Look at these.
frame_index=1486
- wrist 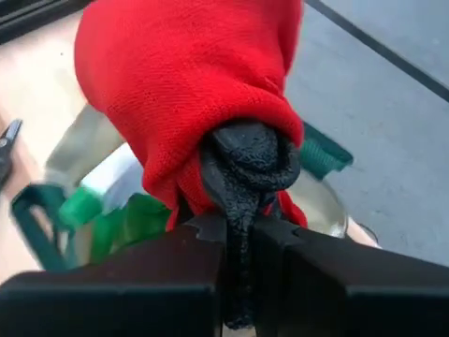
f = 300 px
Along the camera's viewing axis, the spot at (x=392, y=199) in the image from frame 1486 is 4.3ft out.
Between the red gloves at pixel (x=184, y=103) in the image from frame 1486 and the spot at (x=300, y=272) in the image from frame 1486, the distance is 0.2ft.
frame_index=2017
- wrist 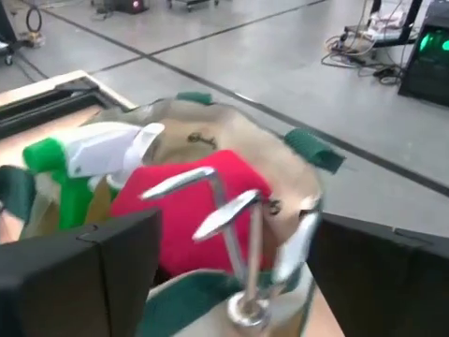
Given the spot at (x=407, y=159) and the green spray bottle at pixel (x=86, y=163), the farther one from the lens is the spot at (x=407, y=159).
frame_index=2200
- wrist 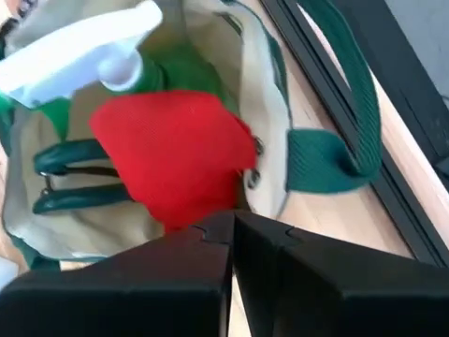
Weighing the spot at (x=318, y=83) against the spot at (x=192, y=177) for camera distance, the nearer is the spot at (x=192, y=177).
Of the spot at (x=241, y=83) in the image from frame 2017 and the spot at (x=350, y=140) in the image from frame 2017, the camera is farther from the spot at (x=241, y=83) in the image from frame 2017.
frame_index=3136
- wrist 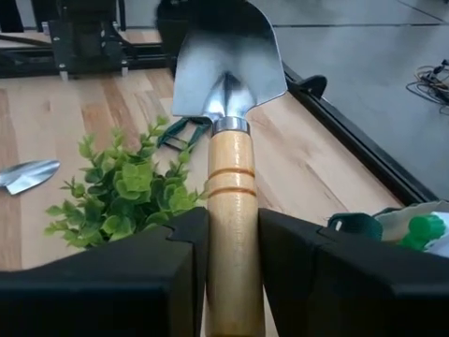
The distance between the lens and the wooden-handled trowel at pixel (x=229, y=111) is 0.4ft.
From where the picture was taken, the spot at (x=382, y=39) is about 12.3ft away.
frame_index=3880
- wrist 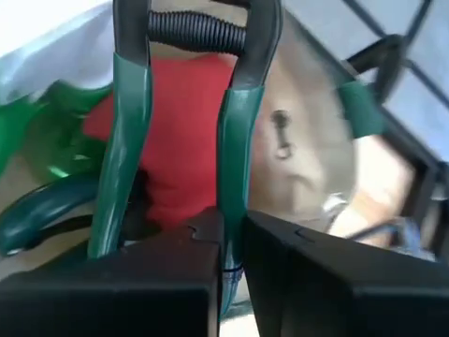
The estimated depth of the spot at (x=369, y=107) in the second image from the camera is 7.5ft.
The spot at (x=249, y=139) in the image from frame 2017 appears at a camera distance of 0.6ft.
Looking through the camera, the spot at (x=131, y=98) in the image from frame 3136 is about 1.7ft away.
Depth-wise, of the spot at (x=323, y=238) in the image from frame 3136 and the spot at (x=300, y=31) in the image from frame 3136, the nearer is the spot at (x=323, y=238) in the image from frame 3136.
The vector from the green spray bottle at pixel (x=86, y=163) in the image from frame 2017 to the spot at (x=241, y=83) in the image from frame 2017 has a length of 8.5ft.
